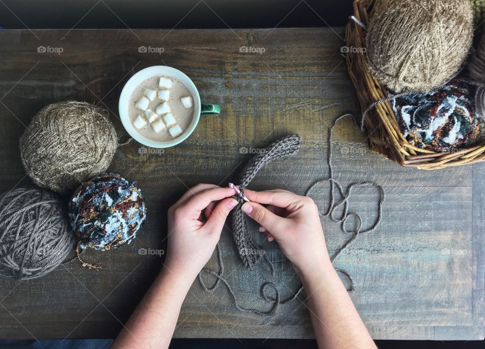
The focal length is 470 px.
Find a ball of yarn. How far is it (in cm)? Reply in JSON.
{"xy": [67, 145], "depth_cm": 60.7}
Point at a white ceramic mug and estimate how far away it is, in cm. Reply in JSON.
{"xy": [167, 73], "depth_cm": 65.7}
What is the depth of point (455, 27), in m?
0.556
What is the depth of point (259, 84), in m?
0.707
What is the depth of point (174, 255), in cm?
68.6
